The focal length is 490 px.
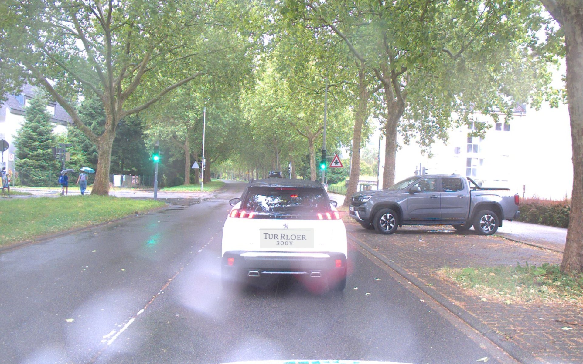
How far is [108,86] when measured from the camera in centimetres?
2899

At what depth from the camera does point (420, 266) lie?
903cm

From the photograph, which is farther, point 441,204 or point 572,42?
point 441,204

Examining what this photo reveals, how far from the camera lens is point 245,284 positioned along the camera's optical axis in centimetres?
631

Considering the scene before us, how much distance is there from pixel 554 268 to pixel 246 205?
488 centimetres

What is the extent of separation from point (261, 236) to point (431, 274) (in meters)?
3.38

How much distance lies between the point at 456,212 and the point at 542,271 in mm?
8152

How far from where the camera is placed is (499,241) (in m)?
13.6

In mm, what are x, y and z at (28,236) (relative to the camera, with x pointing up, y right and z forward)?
(-1244, -6051, 11078)

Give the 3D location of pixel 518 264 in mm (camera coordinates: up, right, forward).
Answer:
(-1552, 4260, 9385)

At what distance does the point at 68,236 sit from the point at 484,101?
1594cm

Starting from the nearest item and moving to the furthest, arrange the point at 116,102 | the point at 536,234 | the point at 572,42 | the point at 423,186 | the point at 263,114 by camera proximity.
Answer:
the point at 572,42 → the point at 536,234 → the point at 423,186 → the point at 116,102 → the point at 263,114

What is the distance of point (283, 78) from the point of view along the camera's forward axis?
98.5 ft

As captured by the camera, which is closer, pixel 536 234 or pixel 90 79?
pixel 536 234

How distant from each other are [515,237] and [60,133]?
56223 mm

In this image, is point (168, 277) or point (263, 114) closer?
point (168, 277)

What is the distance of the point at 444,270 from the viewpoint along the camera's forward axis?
8359 mm

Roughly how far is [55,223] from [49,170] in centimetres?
3960

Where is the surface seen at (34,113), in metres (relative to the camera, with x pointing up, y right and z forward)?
(6.20, -25.88, 48.40)

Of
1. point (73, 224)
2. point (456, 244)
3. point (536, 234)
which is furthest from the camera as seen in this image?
point (536, 234)

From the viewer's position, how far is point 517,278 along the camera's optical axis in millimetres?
7336

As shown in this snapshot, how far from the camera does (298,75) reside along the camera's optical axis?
30494 millimetres

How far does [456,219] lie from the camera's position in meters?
15.4
